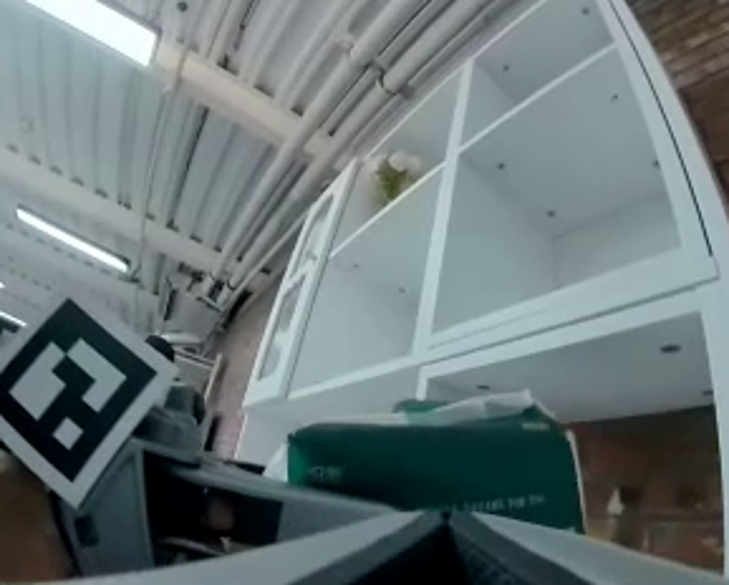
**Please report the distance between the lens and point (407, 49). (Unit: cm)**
about 138.0 cm

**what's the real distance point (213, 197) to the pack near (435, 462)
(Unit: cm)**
about 333.2 cm

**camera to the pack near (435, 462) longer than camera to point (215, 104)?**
nope

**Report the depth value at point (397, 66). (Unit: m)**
about 1.383 m

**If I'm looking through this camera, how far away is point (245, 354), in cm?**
about 303.5 cm

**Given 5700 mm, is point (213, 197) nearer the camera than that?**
yep

